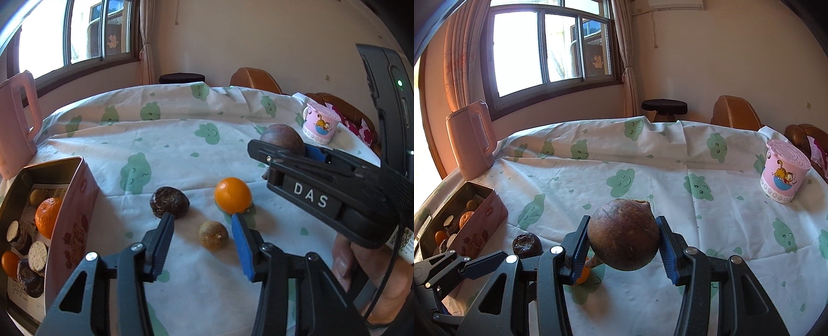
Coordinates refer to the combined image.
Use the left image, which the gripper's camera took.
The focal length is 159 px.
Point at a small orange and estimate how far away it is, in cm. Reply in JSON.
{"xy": [232, 194], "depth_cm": 14.8}
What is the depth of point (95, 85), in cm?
106.0
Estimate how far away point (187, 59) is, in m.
1.884
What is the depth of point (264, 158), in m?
0.126
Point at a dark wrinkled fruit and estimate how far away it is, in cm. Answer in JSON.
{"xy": [169, 202], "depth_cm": 14.0}
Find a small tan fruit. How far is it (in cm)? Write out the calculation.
Location: (213, 234)
Edges: (198, 236), (228, 236)
Span in the image = 228 - 198 = 30 px
True span ≈ 2.5 cm
Distance from the camera = focal length · true span / span in the image = 159 · 2.5 / 30 = 13.2 cm
